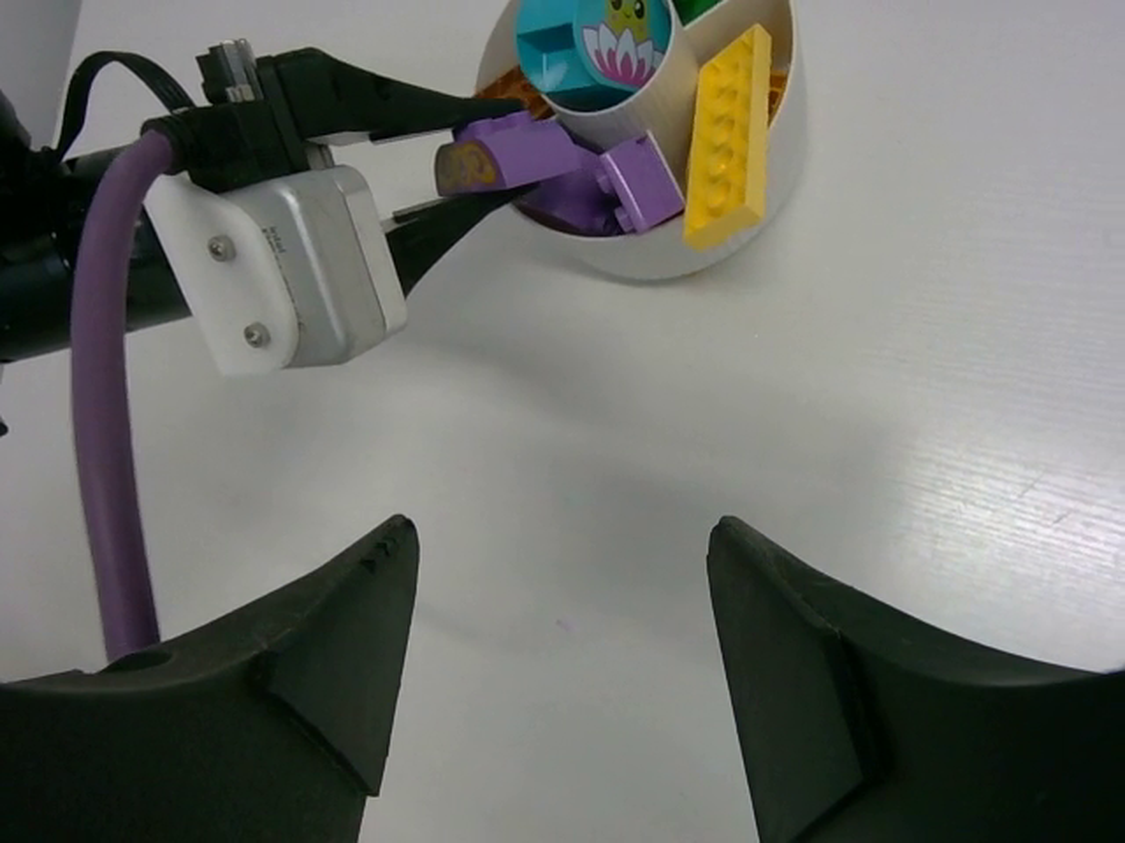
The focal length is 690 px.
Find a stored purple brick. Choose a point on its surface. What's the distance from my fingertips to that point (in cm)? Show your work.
Where the fingertips would meet: at (561, 535), depth ~ 14.9 cm
Stored purple brick: at (638, 174), depth ~ 28.1 cm
Ahead = object depth - fingertip depth = 28.1 - 14.9 = 13.2 cm
Right of the fingertips ~ 3.0 cm
Down from the fingertips ~ -12.6 cm
Straight-line distance = sqrt(ahead**2 + right**2 + down**2) = sqrt(13.2**2 + 3.0**2 + (-12.6)**2) = 18.5 cm
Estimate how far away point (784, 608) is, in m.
0.097
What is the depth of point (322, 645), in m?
0.091
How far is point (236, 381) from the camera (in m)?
0.503
